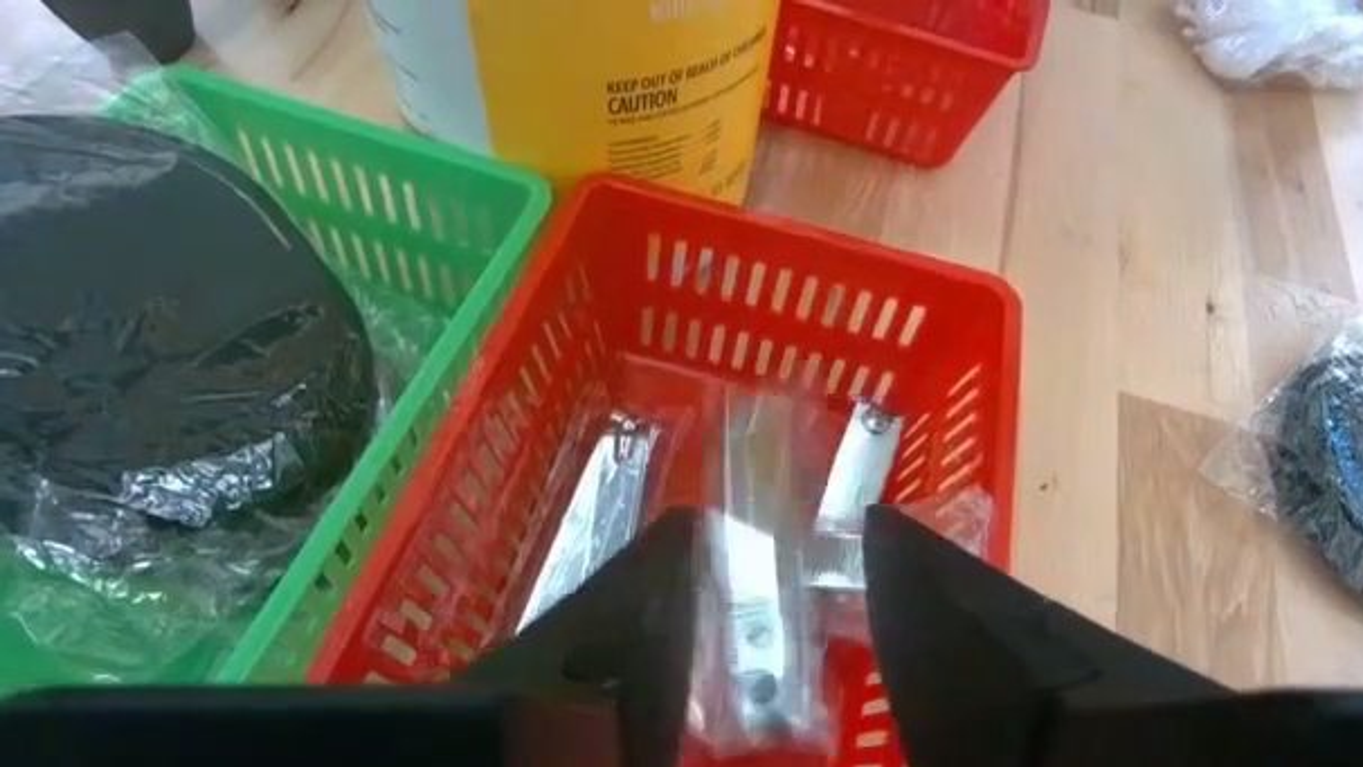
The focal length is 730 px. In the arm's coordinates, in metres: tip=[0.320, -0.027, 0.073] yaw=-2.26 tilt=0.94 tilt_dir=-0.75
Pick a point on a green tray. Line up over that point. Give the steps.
Green tray: pixel (421, 214)
Going straight down, the gripper lands at: (736, 681)
Gap right in the picture ≈ -0.090 m
Gap up in the picture ≈ 0.111 m
Picture right, in the arm's axes = (cos(yaw), sin(yaw)) = (cos(-2.26), sin(-2.26)) = (-0.636, -0.772)
Picture up, in the arm's axes = (-sin(yaw), cos(yaw)) = (0.772, -0.636)
Move = gap right · picture right + gap up · picture up = -0.090 · (-0.636, -0.772) + 0.111 · (0.772, -0.636) = (0.143, -0.001) m
Goal = tip + move = (0.320, -0.027) + (0.143, -0.001) = (0.463, -0.028) m
Length of the move = √(0.143² + (-0.001)²) = 0.143 m
Lined up before moving (within 0.02 m)? 0.143 ≥ 0.02, so no
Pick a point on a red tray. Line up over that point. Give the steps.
Red tray: pixel (891, 68)
Going straight down, the gripper lands at: (736, 681)
Gap right in the picture ≈ 0.050 m
Gap up in the picture ≈ 0.189 m
Picture right, in the arm's axes = (cos(yaw), sin(yaw)) = (cos(-2.26), sin(-2.26)) = (-0.636, -0.772)
Picture up, in the arm's axes = (-sin(yaw), cos(yaw)) = (0.772, -0.636)
Move = gap right · picture right + gap up · picture up = 0.050 · (-0.636, -0.772) + 0.189 · (0.772, -0.636) = (0.114, -0.159) m
Goal = tip + move = (0.320, -0.027) + (0.114, -0.159) = (0.434, -0.186) m
Length of the move = √(0.114² + (-0.159)²) = 0.196 m
Lined up before moving (within 0.02 m)? 0.196 ≥ 0.02, so no
